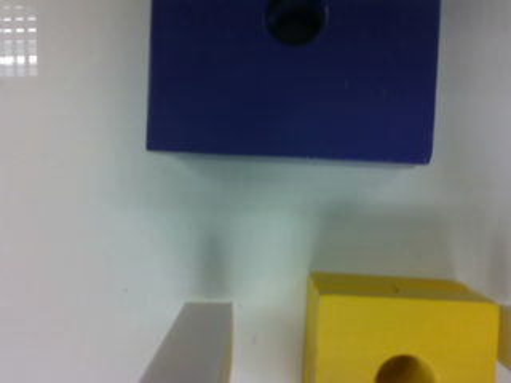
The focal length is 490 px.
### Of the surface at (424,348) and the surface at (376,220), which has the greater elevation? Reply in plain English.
Of the surface at (424,348) and the surface at (376,220), the surface at (424,348) is higher.

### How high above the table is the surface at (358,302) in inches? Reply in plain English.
Measured up from the table, the surface at (358,302) is at 1.1 inches.

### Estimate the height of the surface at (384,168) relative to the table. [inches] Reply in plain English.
Relative to the table, the height of the surface at (384,168) is 0.0 inches.

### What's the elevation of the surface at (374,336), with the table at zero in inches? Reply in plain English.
Relative to the table, the height of the surface at (374,336) is 1.1 inches.

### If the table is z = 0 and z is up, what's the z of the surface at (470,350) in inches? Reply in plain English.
Measured up from the table, the surface at (470,350) is at 1.1 inches.

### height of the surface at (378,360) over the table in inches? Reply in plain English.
Measured up from the table, the surface at (378,360) is at 1.1 inches.

